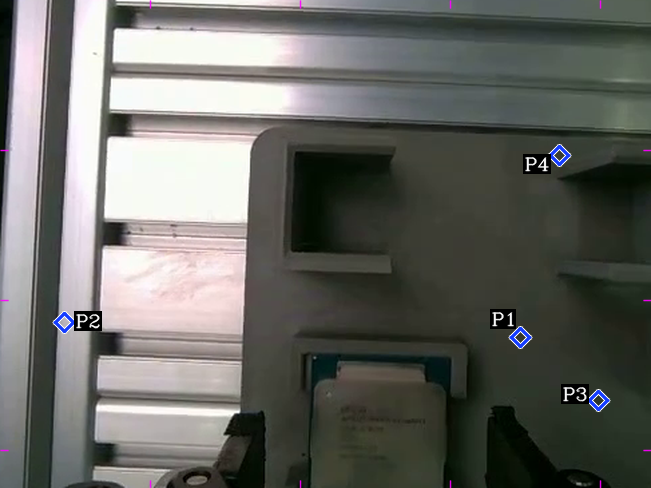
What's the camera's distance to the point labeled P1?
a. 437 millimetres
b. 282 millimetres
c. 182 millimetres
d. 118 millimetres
c

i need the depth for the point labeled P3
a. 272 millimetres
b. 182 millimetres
b

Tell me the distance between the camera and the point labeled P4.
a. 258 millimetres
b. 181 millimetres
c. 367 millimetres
b

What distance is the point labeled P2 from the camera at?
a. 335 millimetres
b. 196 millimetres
b

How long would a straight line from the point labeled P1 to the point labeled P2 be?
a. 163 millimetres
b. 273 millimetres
a

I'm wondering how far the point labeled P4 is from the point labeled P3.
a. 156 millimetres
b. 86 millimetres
b

